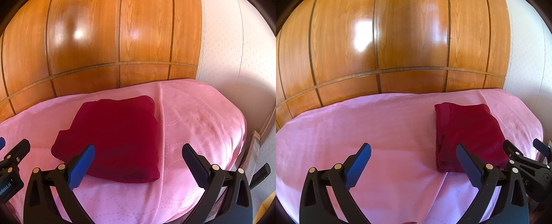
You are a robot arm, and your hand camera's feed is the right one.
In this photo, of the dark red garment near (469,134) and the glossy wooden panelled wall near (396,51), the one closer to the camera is the dark red garment.
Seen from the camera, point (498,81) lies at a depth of 67.9 cm.
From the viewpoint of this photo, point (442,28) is 40.8 cm away.
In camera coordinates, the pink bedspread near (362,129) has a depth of 31.5 cm.
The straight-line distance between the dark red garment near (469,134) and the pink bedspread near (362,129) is 30.9 cm.
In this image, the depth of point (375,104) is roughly 45.9 cm.
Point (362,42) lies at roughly 37.8 cm from the camera.
